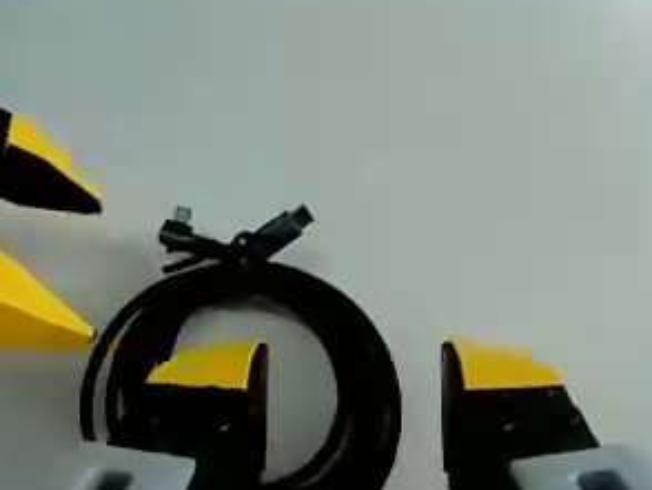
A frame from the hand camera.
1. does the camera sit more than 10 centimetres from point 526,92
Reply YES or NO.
YES
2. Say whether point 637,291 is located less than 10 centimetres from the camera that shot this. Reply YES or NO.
NO
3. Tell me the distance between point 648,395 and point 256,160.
approx. 20.0 centimetres
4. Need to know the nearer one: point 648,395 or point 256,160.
point 648,395
